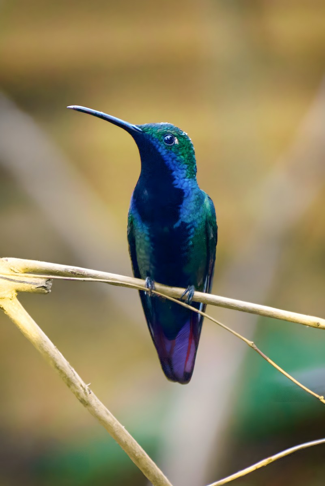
Input: Is the surface at <168, 188> in front of the surface at <287, 412>, as seen from the camera? Reply YES or NO.
Output: YES
Input: Find the distance between the hummingbird at <170, 239> and the camera. Answer in millimetres. Number only.
Output: 214
Input: distance from camera to the surface at <193, 218>? Answer in millimetres. Number only.
Output: 215
Input: Work out how far the surface at <145, 189> is from the camera's viewpoint. Answer in millimetres. Number only.
Output: 206
